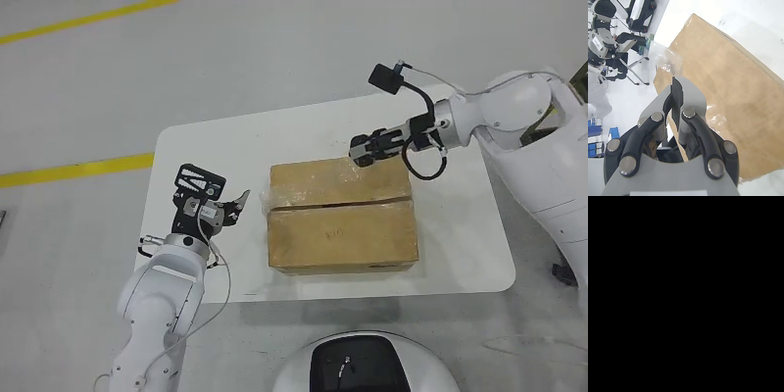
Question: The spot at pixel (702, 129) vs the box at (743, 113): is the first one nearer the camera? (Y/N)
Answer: Y

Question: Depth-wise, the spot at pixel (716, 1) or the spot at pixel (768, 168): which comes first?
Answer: the spot at pixel (768, 168)

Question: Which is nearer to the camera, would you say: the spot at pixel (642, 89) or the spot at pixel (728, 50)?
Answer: the spot at pixel (728, 50)

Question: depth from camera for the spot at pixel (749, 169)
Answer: about 175 mm

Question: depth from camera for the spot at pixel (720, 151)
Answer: about 74 mm

